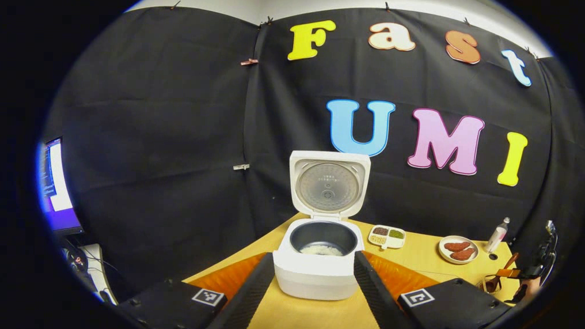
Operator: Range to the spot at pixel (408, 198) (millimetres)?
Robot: 733mm
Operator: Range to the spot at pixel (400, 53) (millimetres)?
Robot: 608mm
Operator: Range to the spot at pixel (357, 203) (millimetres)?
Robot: 568mm
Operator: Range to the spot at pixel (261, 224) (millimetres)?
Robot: 1170mm
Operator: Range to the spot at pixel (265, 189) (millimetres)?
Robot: 1135mm
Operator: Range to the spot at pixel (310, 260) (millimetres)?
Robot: 367mm
